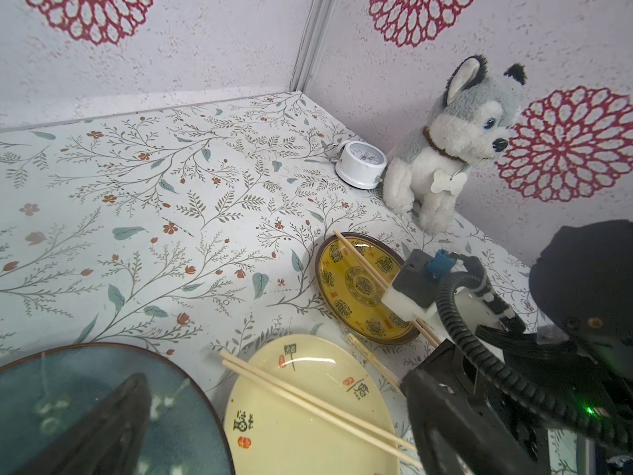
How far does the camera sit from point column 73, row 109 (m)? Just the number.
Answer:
0.356
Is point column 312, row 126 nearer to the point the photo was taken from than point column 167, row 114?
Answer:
no
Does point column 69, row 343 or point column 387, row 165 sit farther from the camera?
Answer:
point column 387, row 165
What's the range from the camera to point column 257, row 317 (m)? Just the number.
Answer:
0.277
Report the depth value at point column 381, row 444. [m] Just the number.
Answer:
0.240
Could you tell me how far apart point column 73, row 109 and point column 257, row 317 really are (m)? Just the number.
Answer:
0.405
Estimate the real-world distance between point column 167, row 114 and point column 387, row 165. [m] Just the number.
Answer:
0.400
